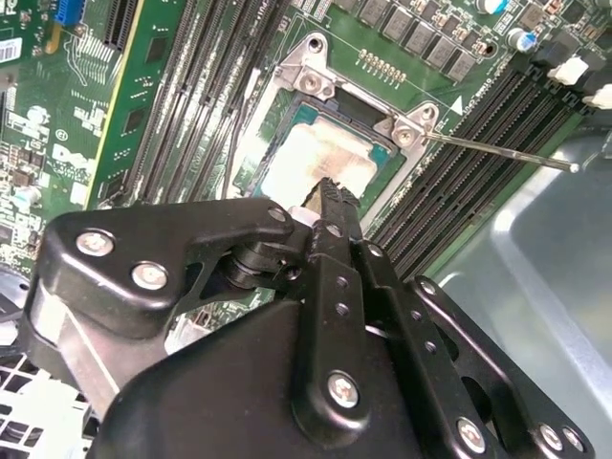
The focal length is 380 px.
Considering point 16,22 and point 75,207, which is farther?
point 75,207

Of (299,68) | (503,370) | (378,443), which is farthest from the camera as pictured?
(299,68)

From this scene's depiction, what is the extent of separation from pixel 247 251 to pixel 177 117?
0.289 feet

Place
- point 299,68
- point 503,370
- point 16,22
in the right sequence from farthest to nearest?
point 299,68 > point 16,22 > point 503,370

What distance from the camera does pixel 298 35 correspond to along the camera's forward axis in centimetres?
14.6

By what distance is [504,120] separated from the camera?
0.16 m

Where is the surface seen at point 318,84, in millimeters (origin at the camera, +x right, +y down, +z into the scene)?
(6, -58, 153)

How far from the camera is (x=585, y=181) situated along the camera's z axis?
159 mm

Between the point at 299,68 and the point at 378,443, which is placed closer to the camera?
the point at 378,443

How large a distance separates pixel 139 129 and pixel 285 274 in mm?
96

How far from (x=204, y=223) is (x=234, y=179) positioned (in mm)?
91

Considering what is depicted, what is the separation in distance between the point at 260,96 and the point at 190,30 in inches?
1.40

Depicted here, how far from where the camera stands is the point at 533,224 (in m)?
0.17

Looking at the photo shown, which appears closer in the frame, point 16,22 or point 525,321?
point 16,22

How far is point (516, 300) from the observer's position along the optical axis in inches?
6.40

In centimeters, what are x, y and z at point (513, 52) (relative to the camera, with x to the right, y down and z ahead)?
(8.3, -7.0, 14.9)

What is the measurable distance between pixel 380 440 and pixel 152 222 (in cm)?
6.2

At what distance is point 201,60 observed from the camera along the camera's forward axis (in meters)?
0.15

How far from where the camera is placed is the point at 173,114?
0.531ft

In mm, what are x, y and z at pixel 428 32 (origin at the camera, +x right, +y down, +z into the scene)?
(47, -74, 141)

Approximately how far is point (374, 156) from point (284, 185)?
42 mm

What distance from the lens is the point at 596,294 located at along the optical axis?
0.14 meters

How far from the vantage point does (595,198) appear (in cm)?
15.2
